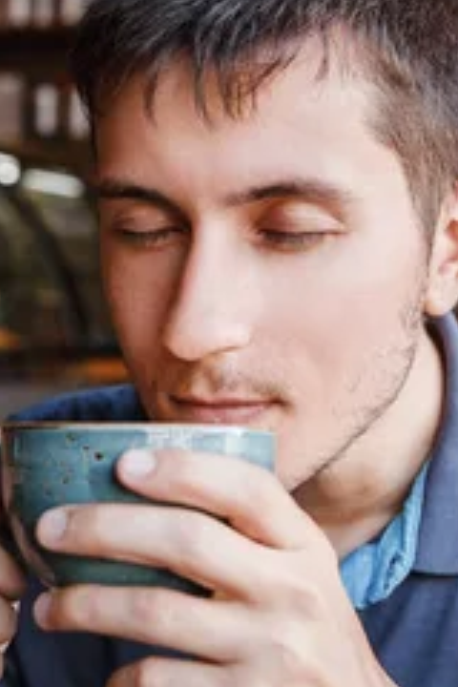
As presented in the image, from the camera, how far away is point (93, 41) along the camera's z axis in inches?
49.3

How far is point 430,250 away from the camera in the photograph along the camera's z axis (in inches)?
50.3

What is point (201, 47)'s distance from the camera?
3.83 ft

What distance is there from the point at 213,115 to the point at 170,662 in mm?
430

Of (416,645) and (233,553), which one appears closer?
(233,553)

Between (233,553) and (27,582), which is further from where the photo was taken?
(27,582)

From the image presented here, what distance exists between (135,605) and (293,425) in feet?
1.09

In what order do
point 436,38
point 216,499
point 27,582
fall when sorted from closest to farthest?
point 216,499
point 27,582
point 436,38

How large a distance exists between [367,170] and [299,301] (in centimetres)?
11

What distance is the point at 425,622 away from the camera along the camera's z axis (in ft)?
4.29

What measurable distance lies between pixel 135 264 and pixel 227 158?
0.33 ft

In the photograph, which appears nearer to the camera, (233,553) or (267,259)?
(233,553)

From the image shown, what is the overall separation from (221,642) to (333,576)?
2.7 inches

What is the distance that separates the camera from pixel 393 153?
3.97 feet

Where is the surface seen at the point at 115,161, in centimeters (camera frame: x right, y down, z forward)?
(-8, -13, 118)

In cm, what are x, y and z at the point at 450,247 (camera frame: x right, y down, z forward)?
(18, -8, 135)

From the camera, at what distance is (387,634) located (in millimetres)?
1309

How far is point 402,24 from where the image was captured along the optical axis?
1.26m

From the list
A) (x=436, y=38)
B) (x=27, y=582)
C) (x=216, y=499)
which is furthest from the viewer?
(x=436, y=38)

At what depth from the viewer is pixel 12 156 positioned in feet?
17.8

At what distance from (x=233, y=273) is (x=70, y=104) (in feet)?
18.2

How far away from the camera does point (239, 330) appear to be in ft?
3.62

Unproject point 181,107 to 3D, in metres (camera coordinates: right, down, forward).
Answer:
(-0.03, -0.16, 1.16)
